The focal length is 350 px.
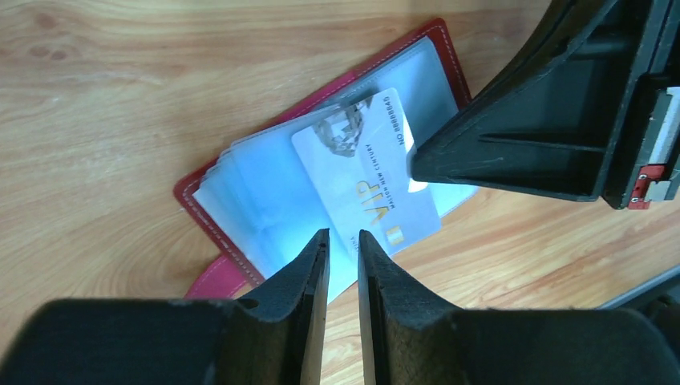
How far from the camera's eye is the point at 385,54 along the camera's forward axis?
0.175 m

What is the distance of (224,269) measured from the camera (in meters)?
0.173

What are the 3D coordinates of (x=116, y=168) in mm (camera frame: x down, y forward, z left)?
(-11, 143, 96)

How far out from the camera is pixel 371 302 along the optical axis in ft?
0.261

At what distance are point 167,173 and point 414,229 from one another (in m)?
0.132

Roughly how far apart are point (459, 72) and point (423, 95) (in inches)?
1.20

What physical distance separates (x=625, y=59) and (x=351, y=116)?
0.353 feet

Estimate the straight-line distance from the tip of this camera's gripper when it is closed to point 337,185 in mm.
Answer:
35

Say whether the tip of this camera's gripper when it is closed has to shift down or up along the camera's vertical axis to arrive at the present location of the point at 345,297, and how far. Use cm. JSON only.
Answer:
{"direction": "down", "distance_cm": 4.4}

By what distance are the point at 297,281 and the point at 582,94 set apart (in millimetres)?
136

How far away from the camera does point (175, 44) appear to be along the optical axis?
0.139 metres

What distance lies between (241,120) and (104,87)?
0.174 ft

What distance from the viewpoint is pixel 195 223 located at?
163mm

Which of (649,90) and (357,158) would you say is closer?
(649,90)

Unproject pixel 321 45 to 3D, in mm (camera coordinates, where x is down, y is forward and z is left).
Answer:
(-71, 163, 11)

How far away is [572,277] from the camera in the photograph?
0.309m

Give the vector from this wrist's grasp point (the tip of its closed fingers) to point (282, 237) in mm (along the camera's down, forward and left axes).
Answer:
(4, 26, 31)

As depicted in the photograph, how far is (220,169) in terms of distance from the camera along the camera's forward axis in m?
0.154

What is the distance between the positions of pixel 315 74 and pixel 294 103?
0.056 feet

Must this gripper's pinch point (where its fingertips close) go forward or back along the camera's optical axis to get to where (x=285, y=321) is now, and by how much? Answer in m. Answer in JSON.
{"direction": "back", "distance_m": 0.107}

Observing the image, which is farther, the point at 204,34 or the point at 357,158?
the point at 357,158

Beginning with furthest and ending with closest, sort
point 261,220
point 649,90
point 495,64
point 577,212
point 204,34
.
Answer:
point 577,212 > point 495,64 > point 261,220 > point 204,34 > point 649,90

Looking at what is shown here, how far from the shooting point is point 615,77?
12.8cm

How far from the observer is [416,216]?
198 mm

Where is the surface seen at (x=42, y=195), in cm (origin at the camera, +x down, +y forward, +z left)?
(0.0, 13.5, 12.0)

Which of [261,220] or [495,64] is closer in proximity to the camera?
[261,220]

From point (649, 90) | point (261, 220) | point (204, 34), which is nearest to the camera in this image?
point (649, 90)
